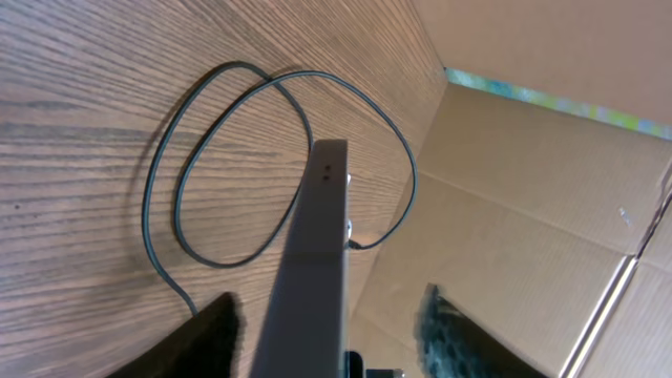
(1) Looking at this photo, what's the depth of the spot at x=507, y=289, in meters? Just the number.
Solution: 0.701
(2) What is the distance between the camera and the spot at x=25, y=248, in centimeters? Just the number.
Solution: 20.3
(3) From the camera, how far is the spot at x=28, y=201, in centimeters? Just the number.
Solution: 19.5
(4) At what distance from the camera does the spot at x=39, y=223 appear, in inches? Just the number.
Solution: 8.0
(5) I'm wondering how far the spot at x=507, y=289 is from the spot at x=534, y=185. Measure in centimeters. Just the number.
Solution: 22.1
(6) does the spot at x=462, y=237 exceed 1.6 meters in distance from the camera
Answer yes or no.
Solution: no
